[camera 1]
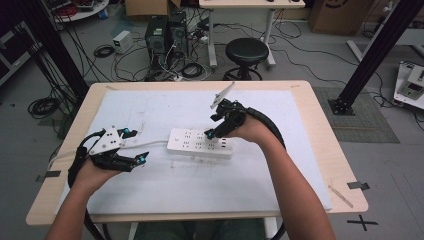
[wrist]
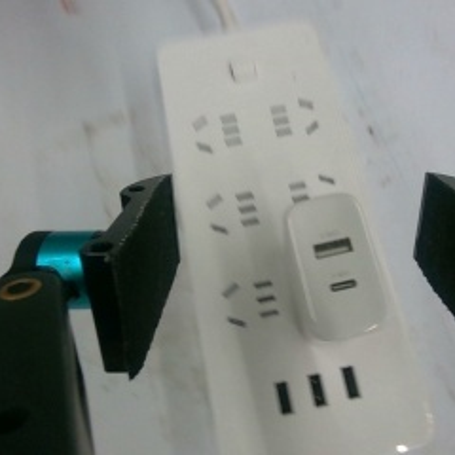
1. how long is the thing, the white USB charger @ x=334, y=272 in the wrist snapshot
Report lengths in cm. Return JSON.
{"estimate_cm": 6.3}
